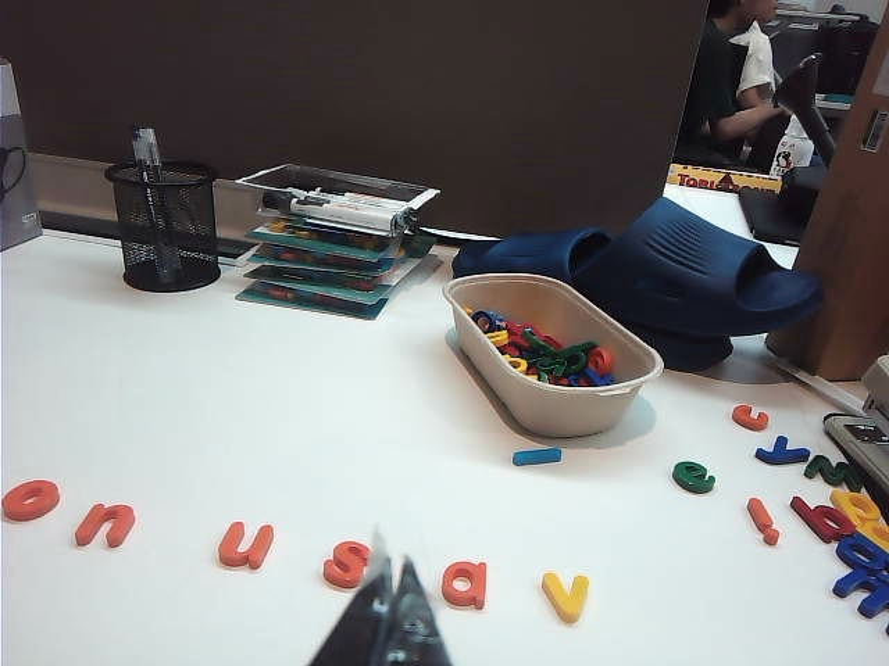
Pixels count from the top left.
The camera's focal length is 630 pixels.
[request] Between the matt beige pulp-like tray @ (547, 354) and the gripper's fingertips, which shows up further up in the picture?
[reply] The matt beige pulp-like tray @ (547, 354) is further up in the picture.
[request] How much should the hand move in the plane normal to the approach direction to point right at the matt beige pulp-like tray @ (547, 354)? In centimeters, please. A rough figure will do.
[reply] Move 8 centimeters right and 19 centimeters down.
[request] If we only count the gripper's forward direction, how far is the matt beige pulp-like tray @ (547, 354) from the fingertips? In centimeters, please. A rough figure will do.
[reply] The matt beige pulp-like tray @ (547, 354): 35 centimeters.
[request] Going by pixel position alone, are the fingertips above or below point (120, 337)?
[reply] In the image, the fingertips are below point (120, 337).
